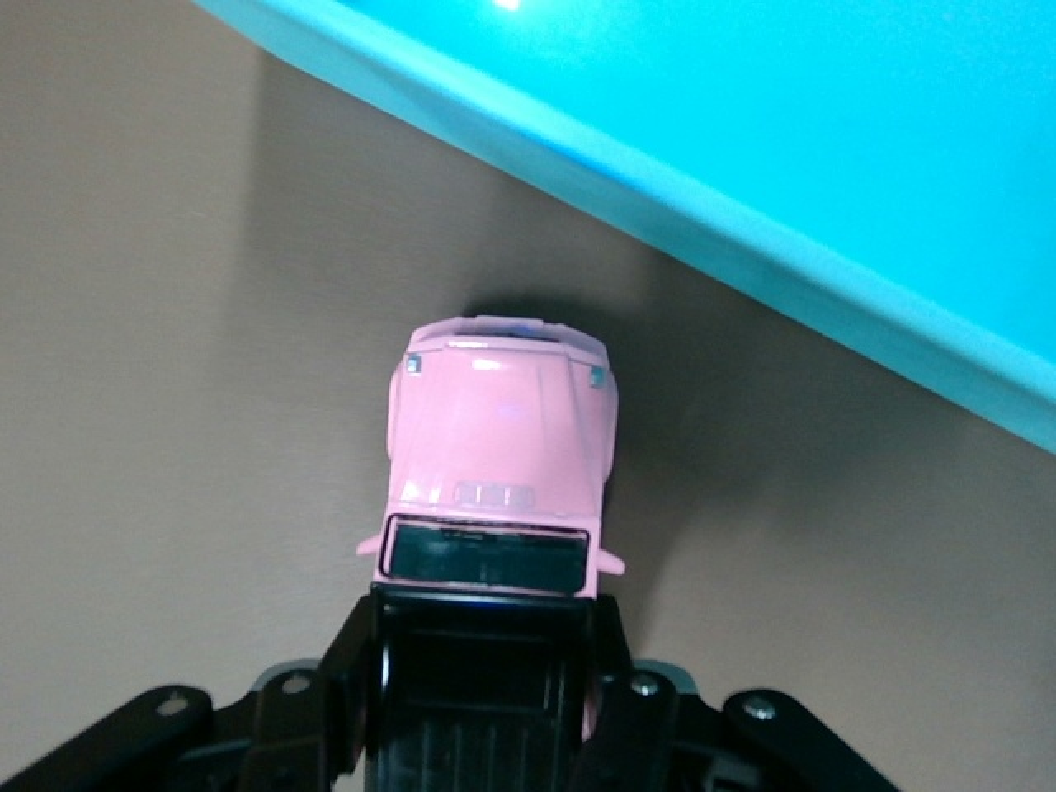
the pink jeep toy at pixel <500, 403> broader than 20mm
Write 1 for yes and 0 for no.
1
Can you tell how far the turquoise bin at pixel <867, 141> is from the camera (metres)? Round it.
0.16m
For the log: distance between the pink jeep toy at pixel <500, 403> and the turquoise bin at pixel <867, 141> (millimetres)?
118mm
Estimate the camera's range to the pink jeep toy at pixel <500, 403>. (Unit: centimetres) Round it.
13cm
